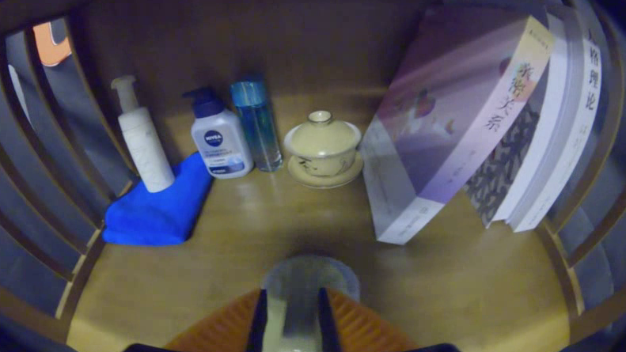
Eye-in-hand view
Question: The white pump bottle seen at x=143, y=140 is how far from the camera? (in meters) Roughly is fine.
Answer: Approximately 0.27 m

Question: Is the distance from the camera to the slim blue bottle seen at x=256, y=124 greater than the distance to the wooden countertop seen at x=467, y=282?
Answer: Yep

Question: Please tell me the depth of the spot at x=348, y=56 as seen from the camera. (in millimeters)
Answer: Approximately 253 mm

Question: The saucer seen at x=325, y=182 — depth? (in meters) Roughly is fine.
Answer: Approximately 0.28 m

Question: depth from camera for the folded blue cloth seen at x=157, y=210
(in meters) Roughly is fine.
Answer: Approximately 0.25 m

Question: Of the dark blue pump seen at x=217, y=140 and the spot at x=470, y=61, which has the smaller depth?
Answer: The spot at x=470, y=61

